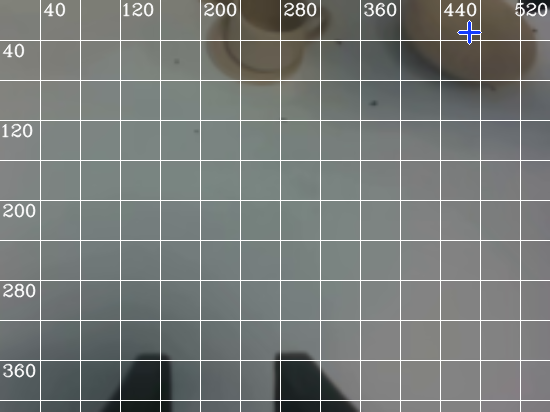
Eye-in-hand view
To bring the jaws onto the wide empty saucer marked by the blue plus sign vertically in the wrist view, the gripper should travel 0.3cm up.
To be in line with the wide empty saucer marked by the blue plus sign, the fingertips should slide 19.1cm right.
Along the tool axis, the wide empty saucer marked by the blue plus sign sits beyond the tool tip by 39.9cm.
